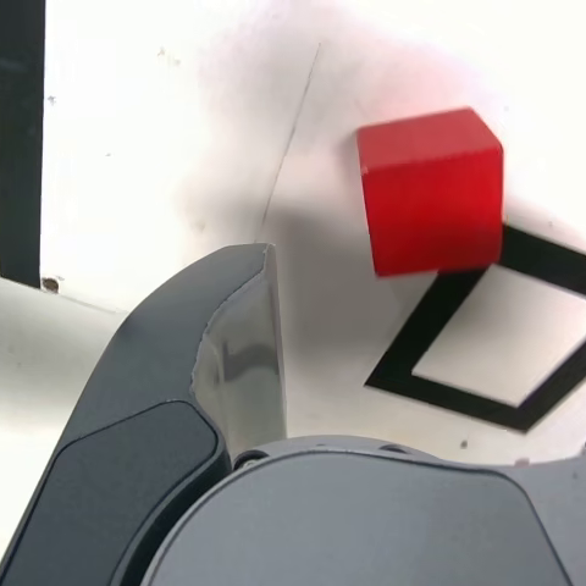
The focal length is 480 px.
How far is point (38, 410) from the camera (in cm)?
29.0
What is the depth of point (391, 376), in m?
0.244
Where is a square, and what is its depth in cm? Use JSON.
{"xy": [507, 336], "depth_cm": 22.1}
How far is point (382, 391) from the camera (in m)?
0.250
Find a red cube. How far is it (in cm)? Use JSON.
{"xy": [431, 167], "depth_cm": 13.8}
